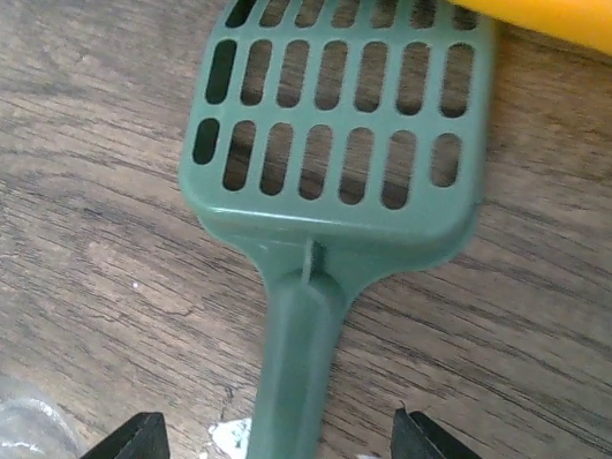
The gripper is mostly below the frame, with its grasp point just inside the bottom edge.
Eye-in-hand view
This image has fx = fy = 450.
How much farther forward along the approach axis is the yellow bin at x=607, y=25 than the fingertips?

1.8 inches

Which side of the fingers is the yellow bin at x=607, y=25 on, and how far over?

right by 2.9 inches

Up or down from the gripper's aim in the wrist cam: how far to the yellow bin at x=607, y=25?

up by 3.2 inches

